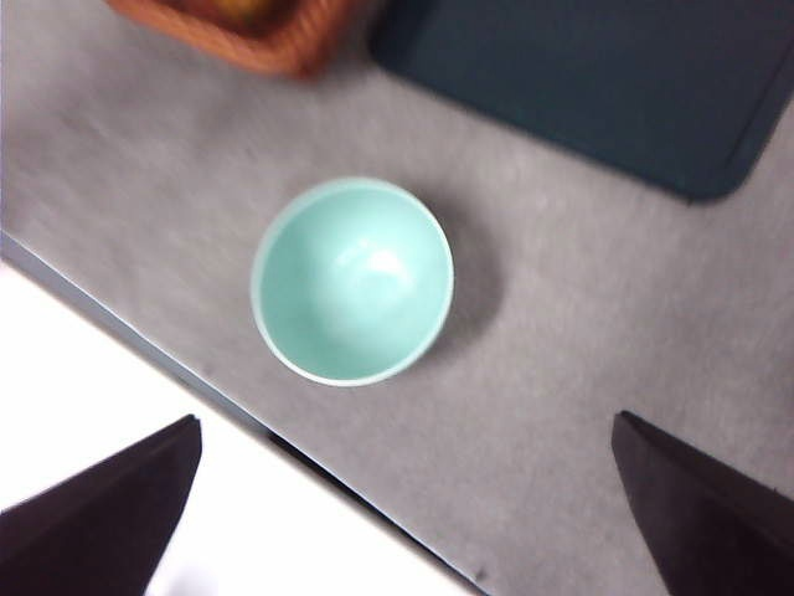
Report the horizontal and vertical correction that brings the gripper in line with the wicker basket at pixel (295, 49).
A. right by 70 mm and up by 89 mm B. left by 70 mm and up by 89 mm C. left by 70 mm and down by 89 mm D. right by 70 mm and down by 89 mm
B. left by 70 mm and up by 89 mm

Hey, is the hand aimed at the bowl at pixel (354, 276) to within about 40 mm?
A. Yes B. No
B. No

Estimate how much forward motion is left before the fingertips come level with the wicker basket at pixel (295, 49).
A. 131 mm B. 282 mm
B. 282 mm

